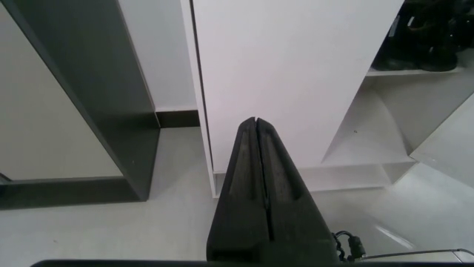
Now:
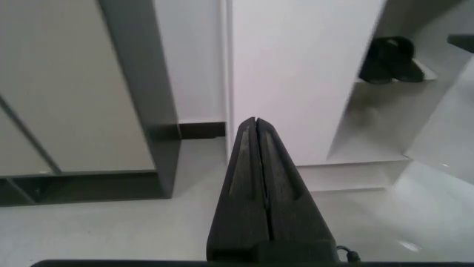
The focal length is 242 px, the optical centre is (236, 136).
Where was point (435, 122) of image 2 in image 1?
[453, 124]
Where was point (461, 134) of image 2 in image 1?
out of view
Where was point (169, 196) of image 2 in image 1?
[145, 198]
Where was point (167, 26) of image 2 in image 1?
out of view
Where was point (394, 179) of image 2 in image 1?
[395, 178]
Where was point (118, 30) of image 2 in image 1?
[38, 12]
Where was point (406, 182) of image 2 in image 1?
[408, 179]
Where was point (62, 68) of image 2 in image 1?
out of view
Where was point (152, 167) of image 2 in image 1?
[120, 172]
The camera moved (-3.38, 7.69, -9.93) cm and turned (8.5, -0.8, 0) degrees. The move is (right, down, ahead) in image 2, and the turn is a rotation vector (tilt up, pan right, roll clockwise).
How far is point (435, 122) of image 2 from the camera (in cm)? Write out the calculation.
Match in image 1: (453, 124)
Lens distortion: small
Corrected for the turn = (453, 124) rotated by (-8.5, 0.8, 0) degrees = (460, 160)
Shift in y = 160 - 122 = 38 px
Pixels from centre = 160 - 136 = 24 px
Depth = (focal length * move down - pixels from centre * move ahead) / shift = (242 * 7.69 - 24 * (-9.93)) / 38 = (1860.98 - (-238.32)) / 38 = 2099.3 / 38 = 55.2 cm
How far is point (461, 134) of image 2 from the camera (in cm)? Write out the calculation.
Match in image 1: out of view, so can't triangulate
Depth: about 53.5 cm
